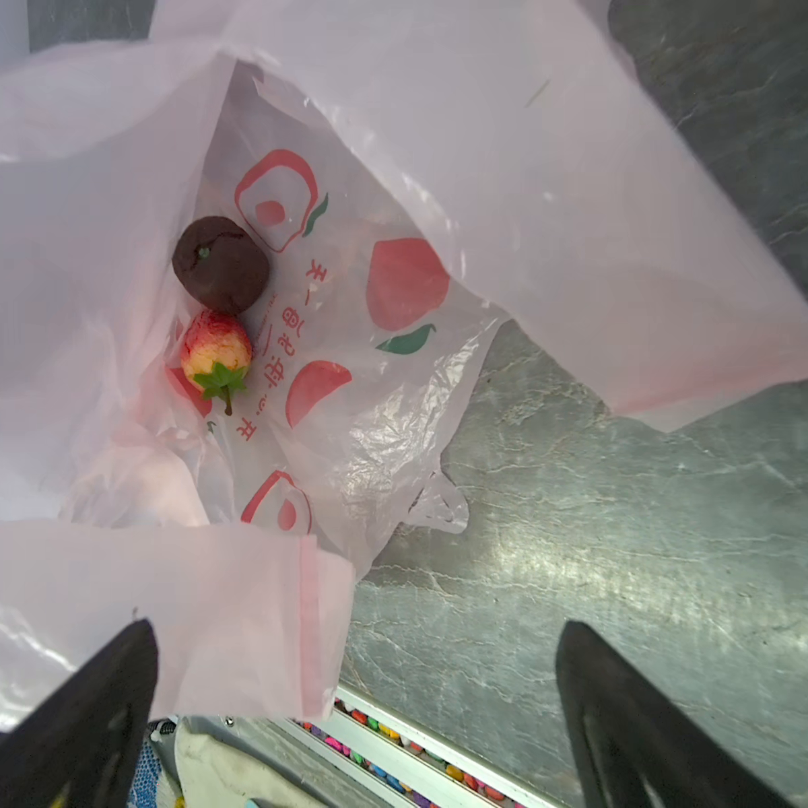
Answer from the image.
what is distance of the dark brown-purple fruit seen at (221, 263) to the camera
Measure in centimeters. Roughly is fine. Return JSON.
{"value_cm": 29}
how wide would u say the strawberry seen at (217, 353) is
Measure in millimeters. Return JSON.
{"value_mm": 47}
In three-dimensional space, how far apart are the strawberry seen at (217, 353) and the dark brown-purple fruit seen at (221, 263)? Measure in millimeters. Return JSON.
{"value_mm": 55}
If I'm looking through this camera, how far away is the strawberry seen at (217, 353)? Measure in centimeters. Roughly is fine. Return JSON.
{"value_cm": 31}
